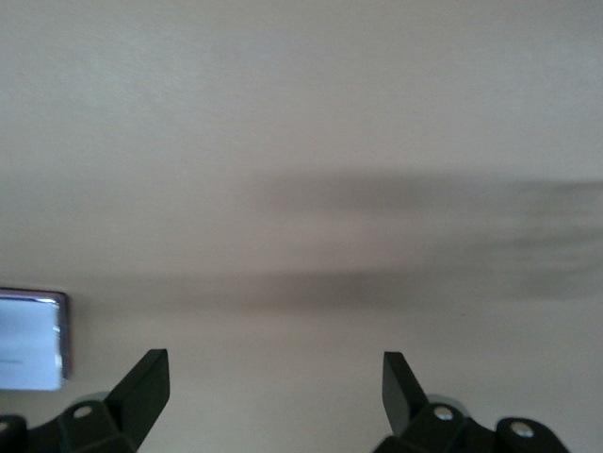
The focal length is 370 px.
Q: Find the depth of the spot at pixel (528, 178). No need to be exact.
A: 29 centimetres
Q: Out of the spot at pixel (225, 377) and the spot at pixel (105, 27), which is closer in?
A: The spot at pixel (105, 27)
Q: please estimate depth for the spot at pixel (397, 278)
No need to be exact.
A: 31 centimetres
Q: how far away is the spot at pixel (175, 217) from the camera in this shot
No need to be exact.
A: 29 centimetres
